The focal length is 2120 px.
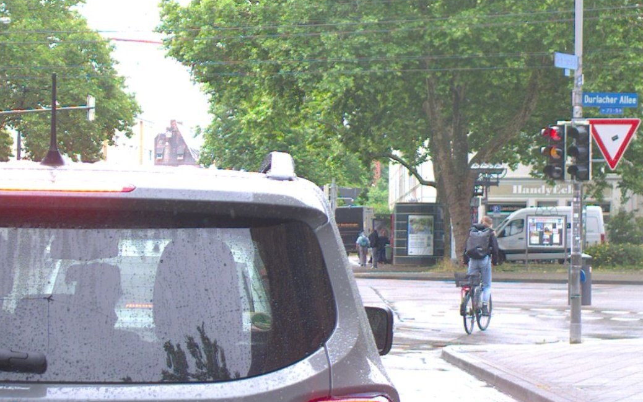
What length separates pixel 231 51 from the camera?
74606 millimetres

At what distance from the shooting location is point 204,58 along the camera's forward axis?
253 ft

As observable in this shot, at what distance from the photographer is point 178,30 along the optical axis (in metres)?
76.9

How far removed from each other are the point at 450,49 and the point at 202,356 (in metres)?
74.9

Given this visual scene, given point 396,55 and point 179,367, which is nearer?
point 179,367

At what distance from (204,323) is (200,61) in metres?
73.1

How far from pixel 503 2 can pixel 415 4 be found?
306 centimetres

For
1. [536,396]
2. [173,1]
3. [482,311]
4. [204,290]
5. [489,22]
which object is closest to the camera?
[204,290]

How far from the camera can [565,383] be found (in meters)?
20.6

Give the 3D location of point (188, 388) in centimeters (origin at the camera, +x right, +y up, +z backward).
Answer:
(-28, -39, -441)

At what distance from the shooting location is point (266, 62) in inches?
2929

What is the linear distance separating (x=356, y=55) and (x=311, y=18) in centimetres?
213

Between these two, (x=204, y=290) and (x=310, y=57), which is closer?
(x=204, y=290)

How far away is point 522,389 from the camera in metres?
21.3

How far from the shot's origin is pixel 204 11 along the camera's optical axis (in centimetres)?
7499

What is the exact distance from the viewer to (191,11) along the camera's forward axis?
7544 cm

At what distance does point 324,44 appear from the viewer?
2830 inches

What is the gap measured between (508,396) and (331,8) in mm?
51705

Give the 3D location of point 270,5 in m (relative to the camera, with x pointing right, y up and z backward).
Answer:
(-1.83, 6.96, -76.12)

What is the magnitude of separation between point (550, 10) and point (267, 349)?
70.7 m

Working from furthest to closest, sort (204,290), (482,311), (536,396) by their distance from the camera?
(482,311) → (536,396) → (204,290)

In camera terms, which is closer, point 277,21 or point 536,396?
point 536,396

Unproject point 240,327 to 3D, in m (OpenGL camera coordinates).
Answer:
(-0.17, -0.26, -4.35)
